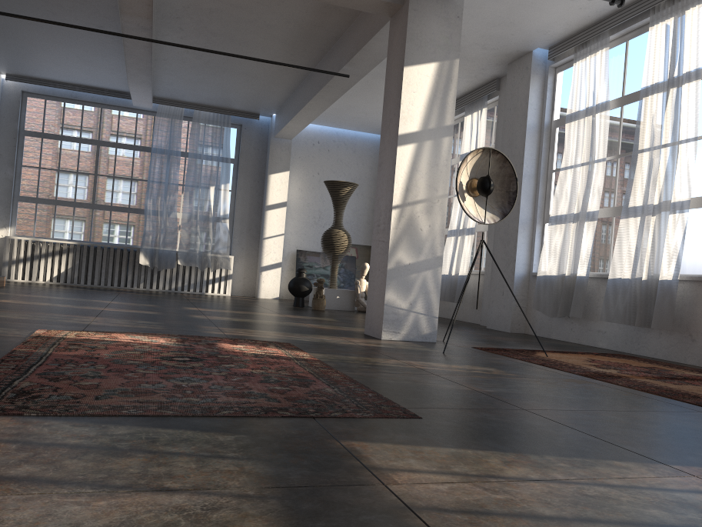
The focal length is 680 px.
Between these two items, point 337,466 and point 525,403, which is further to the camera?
point 525,403

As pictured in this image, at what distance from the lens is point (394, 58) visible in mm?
7017

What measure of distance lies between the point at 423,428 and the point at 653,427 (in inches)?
45.5

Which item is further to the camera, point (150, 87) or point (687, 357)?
point (150, 87)

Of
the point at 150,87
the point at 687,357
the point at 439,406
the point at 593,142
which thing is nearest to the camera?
the point at 439,406

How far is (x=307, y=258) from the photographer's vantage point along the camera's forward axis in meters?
15.4

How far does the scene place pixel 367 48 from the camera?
8592mm

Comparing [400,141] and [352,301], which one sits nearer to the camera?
[400,141]

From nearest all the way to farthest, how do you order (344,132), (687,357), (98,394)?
(98,394) → (687,357) → (344,132)

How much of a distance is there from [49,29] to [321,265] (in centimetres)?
711

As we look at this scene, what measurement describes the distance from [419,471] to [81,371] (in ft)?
6.72

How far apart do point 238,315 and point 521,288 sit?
390 centimetres

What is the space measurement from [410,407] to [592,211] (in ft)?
18.9

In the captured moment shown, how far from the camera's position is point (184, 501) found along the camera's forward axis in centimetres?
165

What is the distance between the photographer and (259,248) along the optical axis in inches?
597

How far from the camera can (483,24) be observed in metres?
8.72

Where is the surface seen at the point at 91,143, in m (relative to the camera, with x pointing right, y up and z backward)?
(-5.26, 2.44, -14.30)

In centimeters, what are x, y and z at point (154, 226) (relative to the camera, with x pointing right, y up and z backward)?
(-404, 76, -1437)

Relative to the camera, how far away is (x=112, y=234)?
14.4m

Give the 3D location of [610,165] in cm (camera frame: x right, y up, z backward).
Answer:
(315, 119, -809)

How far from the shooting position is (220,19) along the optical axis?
955cm

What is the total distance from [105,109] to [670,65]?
11.2 metres

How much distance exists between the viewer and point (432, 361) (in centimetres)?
507
